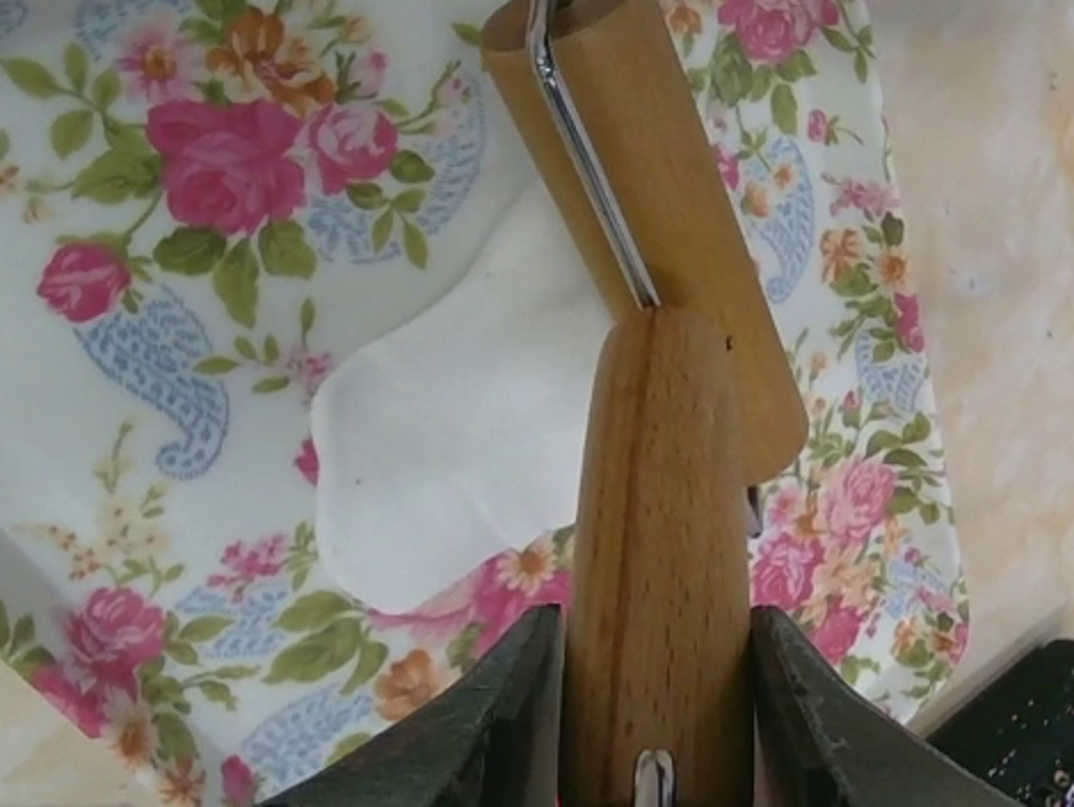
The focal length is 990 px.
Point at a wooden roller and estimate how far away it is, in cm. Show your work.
Position in the image: (656, 609)
Edge pixels: (574, 584), (746, 584)
Apparent span = 746 - 574 = 172 px
Real span ~ 2.3 cm
Depth = focal length * real span / apparent span = 990 * 2.3 / 172 = 13.2 cm
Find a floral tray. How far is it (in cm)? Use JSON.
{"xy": [119, 179], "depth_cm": 16.2}
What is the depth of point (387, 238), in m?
0.19
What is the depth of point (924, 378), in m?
0.31
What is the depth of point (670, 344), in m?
0.16
